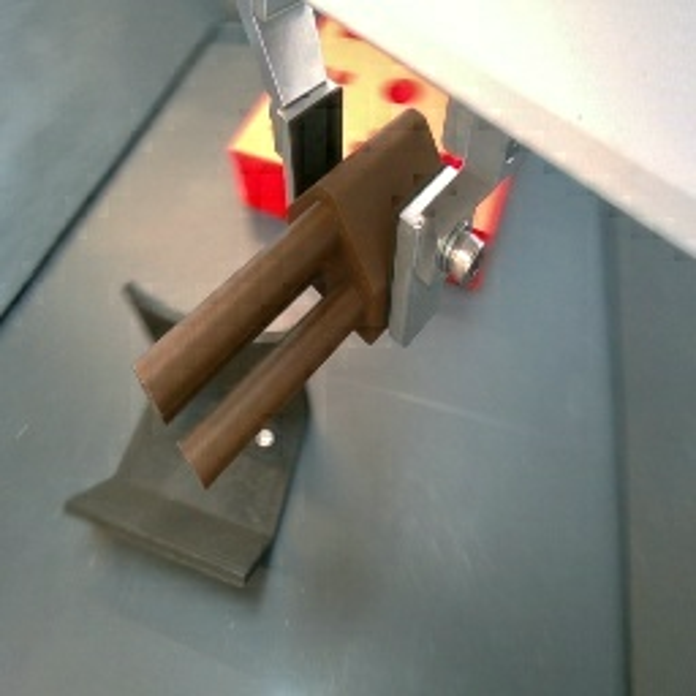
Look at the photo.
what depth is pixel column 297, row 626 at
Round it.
10 in

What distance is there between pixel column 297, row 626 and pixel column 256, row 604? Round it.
1 in

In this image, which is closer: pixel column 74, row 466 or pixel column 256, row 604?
Pixel column 256, row 604

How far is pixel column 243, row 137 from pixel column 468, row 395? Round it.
10 in

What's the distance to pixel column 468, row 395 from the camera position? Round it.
12 in

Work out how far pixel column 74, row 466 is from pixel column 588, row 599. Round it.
13 in

